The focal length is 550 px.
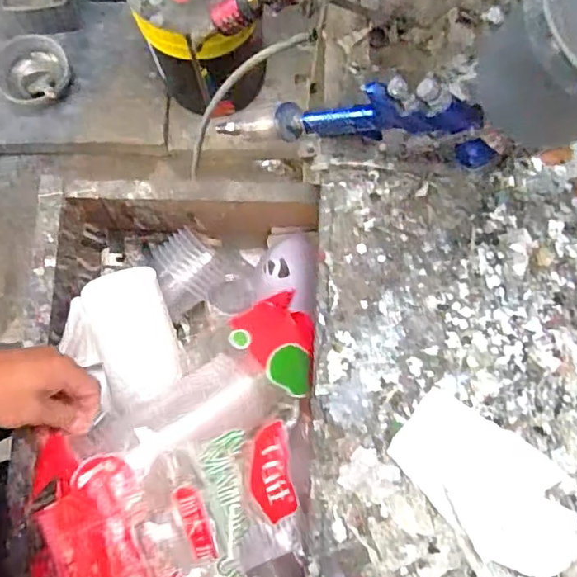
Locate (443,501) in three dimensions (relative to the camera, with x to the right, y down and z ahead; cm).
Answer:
(12.7, 17.5, 46.6)

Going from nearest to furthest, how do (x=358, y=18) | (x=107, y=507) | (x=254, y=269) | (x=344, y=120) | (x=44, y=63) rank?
(x=107, y=507)
(x=344, y=120)
(x=358, y=18)
(x=254, y=269)
(x=44, y=63)

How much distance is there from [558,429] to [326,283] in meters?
0.23

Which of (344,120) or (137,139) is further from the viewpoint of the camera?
(137,139)

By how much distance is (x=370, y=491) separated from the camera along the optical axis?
1.542ft

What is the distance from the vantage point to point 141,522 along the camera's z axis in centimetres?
45.6

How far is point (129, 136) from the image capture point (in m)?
1.41

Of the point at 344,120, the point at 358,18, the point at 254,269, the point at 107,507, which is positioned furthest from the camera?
the point at 254,269

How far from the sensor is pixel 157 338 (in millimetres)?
618

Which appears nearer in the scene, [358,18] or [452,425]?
[452,425]

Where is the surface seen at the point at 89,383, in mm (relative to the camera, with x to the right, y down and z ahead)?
(-179, 84, 490)

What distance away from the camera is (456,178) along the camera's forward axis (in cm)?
51.1

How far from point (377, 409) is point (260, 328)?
146 millimetres

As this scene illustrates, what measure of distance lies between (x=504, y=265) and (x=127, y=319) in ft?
1.29

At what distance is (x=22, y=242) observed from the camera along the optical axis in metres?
1.45

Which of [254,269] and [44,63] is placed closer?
[254,269]

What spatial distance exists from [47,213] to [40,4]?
3.408 ft

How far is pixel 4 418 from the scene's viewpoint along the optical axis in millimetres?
429

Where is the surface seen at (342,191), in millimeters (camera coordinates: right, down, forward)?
(50, -93, 523)

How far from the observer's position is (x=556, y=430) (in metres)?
0.48

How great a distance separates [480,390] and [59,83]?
127.6 centimetres

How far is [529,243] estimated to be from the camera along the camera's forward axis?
19.99 inches

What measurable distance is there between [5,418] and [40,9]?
1.28 meters
